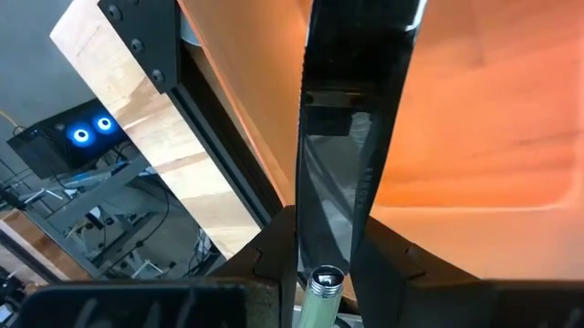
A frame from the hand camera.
The camera is separated from the point at 170,120 by 9.6 in.
Compared with the point at 280,281, the point at 399,146 is farther from the lens by 4.2 in.
Along the camera's viewing axis, the point at 281,128 is 5.4 in out.
